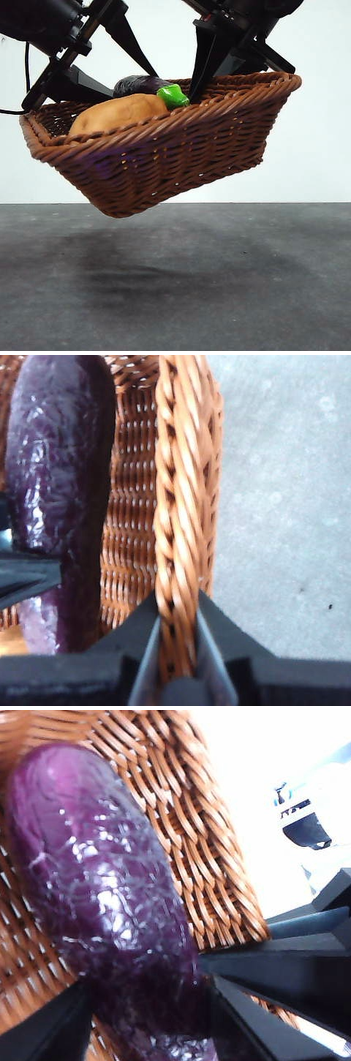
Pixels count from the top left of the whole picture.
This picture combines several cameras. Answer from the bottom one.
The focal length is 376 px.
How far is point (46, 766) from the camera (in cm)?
9.2
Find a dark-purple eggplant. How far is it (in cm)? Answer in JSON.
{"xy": [103, 892], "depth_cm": 9.9}
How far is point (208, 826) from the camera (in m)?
0.174
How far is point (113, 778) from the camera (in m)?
0.106
